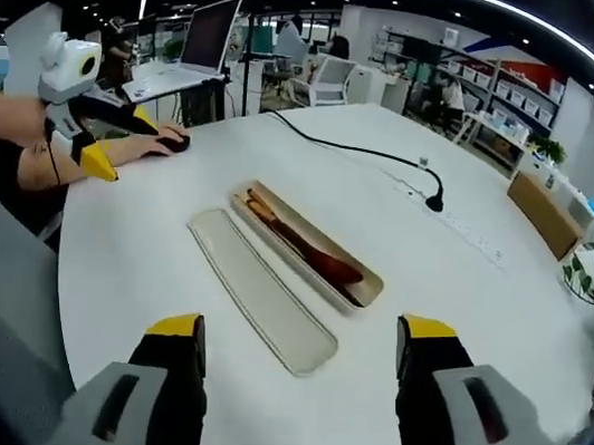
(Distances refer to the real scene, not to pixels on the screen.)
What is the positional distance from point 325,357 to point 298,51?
137.47 inches

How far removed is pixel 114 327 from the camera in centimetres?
17.4

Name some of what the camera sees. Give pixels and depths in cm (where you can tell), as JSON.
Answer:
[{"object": "black cable", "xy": [358, 150]}, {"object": "worktop", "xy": [451, 321]}, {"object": "open cutlery case", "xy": [364, 289], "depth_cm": 23.7}]

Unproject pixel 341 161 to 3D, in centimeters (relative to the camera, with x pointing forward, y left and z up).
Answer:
(47.5, -9.2, 12.8)

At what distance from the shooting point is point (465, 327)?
8.64 inches

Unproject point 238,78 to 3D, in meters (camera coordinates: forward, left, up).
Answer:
(1.667, 0.493, 1.202)

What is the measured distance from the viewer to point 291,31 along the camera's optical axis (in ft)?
8.662

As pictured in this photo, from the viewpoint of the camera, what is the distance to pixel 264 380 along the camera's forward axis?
6.81 inches

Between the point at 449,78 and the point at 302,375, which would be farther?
the point at 449,78

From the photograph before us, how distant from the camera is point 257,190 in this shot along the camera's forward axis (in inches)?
13.59

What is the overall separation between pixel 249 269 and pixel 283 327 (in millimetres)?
78

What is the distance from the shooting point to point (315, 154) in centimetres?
48.5

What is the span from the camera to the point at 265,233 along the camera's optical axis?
0.302 meters

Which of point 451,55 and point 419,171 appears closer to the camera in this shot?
point 419,171

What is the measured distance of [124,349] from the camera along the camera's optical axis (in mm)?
161

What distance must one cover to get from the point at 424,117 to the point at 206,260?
16.103 ft

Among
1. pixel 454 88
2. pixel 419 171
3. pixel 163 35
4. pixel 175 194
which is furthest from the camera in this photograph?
pixel 454 88

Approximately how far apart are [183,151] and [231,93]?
63.45 inches
